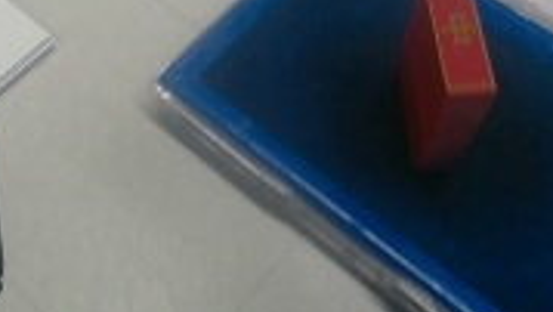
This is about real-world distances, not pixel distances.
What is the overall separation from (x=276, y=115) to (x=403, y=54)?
3.7 cm

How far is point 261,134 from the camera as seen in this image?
0.179m

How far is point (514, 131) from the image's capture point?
0.178 metres

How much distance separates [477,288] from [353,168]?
0.136 feet

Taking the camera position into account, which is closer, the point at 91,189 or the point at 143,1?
the point at 91,189

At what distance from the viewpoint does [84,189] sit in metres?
0.191

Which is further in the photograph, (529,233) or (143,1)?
(143,1)

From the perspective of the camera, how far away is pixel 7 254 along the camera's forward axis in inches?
7.24

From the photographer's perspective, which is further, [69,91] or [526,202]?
[69,91]

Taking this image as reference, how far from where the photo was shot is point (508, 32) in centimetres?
19.0

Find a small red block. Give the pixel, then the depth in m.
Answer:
[449,66], 0.138 m

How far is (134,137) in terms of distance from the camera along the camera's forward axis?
0.648 ft

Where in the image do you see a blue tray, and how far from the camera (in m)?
(526, 214), 0.169 m

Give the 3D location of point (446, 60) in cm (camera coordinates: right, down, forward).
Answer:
(3.5, -2.0, 13.8)

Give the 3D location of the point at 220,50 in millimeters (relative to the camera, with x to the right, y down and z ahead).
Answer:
(-16, -30, 190)

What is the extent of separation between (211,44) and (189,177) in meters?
0.038

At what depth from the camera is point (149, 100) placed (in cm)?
20.2

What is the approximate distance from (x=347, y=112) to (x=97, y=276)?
0.080 metres

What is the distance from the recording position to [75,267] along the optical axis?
0.598 feet
